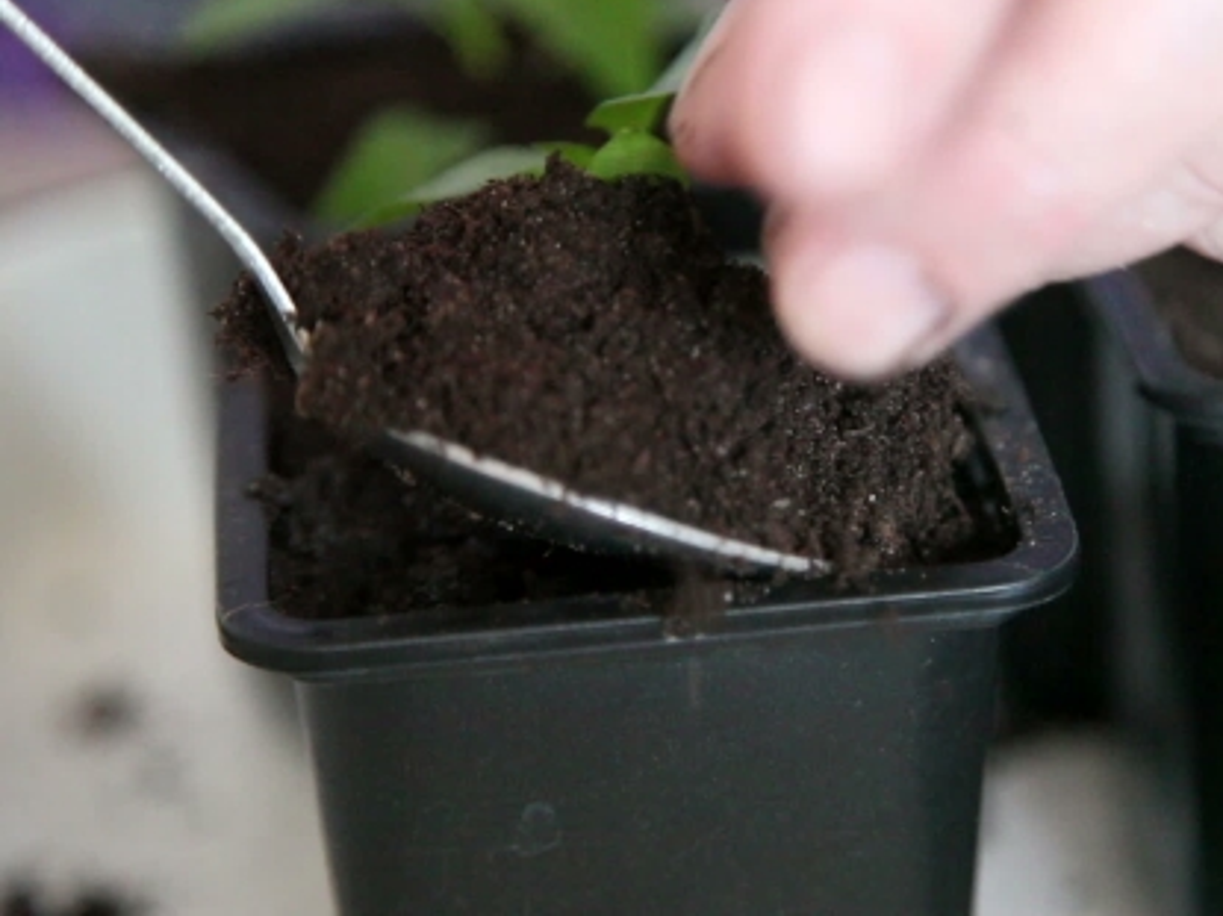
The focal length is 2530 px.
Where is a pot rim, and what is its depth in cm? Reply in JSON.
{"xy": [620, 631], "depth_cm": 23.2}
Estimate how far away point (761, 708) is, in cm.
24.3
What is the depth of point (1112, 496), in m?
0.337
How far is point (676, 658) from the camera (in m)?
0.237
